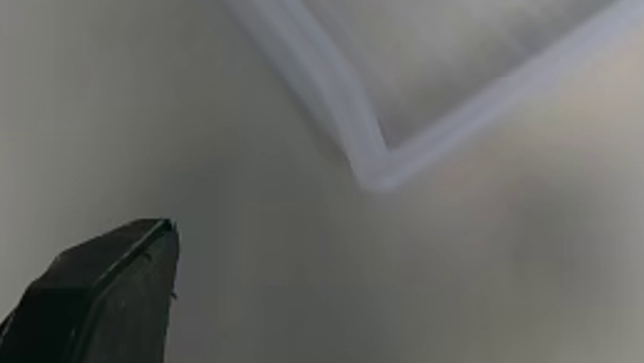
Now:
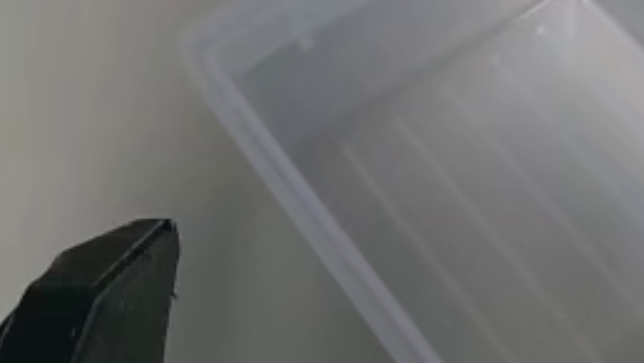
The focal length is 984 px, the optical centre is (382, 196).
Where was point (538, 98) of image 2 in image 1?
out of view
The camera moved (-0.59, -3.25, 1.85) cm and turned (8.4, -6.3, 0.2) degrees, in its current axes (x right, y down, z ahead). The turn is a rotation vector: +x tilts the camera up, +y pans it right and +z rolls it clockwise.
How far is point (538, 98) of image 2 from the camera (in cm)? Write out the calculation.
Same point in image 1: out of view, so can't triangulate
Estimated depth ≈ 23.1 cm
